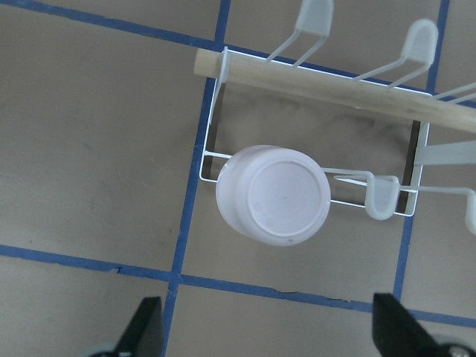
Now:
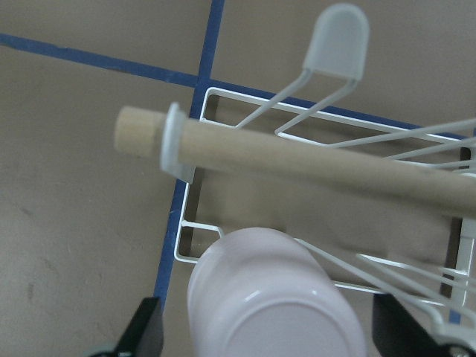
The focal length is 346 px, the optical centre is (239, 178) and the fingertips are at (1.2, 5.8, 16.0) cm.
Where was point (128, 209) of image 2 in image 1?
[163, 144]
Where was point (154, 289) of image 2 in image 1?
[184, 203]
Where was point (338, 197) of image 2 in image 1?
[320, 133]
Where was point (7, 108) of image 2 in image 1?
[69, 65]
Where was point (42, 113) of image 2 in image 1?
[95, 69]
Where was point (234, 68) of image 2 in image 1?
[242, 34]
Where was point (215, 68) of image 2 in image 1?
[227, 34]
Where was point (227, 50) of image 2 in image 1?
[237, 21]
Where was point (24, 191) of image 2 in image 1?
[83, 130]
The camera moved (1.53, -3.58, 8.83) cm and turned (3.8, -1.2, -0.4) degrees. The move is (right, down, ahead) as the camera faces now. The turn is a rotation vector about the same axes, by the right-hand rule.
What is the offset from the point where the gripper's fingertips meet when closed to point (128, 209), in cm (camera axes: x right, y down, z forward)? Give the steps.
In image 1: (163, 144)
Lens distortion: small
With the camera's turn undone = (163, 144) rotated by (-3.8, 1.2, 0.4) degrees = (171, 167)
Shift in x = 171 - 128 = 43 px
Pixels from centre = 171 - 239 = -68 px
Depth = (focal length · move right - pixels from centre · move ahead) / shift = (346 · 1.53 - (-68) · 8.83) / 43 = (529.38 - (-600.44)) / 43 = 1129.82 / 43 = 26.3 cm
Right of the camera = (x - centre x) · depth / focal length = (128 - 239) · 26.3 / 346 = -8.4 cm
Down from the camera = (y - centre y) · depth / focal length = (209 - 178) · 26.3 / 346 = 2.4 cm
Offset = (right, down, depth) - fingertips = (-8.4, 2.4, 26.3) - (1.2, 5.8, 16.0) = (-9.6, -3.4, 10.3) cm
Between the fingers? no
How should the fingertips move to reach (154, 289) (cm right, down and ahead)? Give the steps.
In image 1: (184, 203)
Lens distortion: small
With the camera's turn undone = (184, 203) rotated by (-3.8, 1.2, 0.4) degrees = (191, 226)
Shift in y = 226 - 289 = -63 px
Pixels from centre = 226 - 178 = 48 px
Depth = (focal length · move down - pixels from centre · move ahead) / shift = (346 · (-3.58) - 48 · 8.83) / (-63) = (-1238.68 - 423.84) / (-63) = -1662.52 / (-63) = 26.4 cm
Right of the camera = (x - centre x) · depth / focal length = (154 - 239) · 26.4 / 346 = -6.5 cm
Down from the camera = (y - centre y) · depth / focal length = (289 - 178) · 26.4 / 346 = 8.5 cm
Offset = (right, down, depth) - fingertips = (-6.5, 8.5, 26.4) - (1.2, 5.8, 16.0) = (-7.7, 2.7, 10.4) cm
Between the fingers? no
